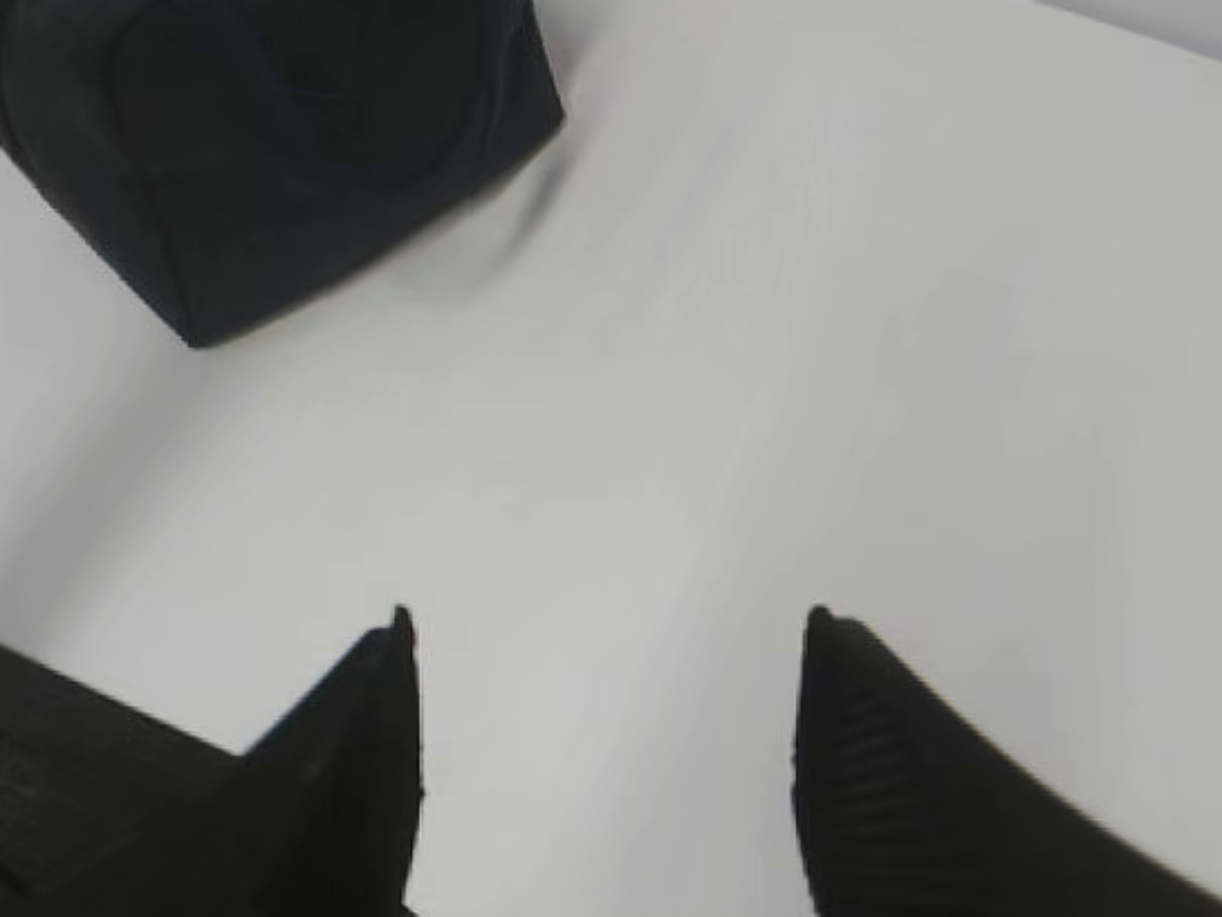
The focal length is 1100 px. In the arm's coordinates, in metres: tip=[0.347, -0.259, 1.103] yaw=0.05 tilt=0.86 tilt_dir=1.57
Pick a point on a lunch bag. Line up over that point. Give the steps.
Lunch bag: pixel (258, 128)
Where the gripper would land: (545, 900)
Gap right in the picture ~ -0.115 m
Gap up in the picture ~ 0.272 m
Picture right, in the arm's axes = (cos(yaw), sin(yaw)) = (cos(0.05), sin(0.05)) = (0.999, 0.050)
Picture up, in the arm's axes = (-sin(yaw), cos(yaw)) = (-0.050, 0.999)
Move = gap right * picture right + gap up * picture up = -0.115 * (0.999, 0.050) + 0.272 * (-0.050, 0.999) = (-0.128, 0.266) m
Target = tip + move = (0.347, -0.259) + (-0.128, 0.266) = (0.219, 0.007) m
Distance to move = sqrt((-0.128)**2 + 0.266**2) = 0.295 m
Lined up before the move (within 0.02 m)? 0.295 >= 0.02, so no
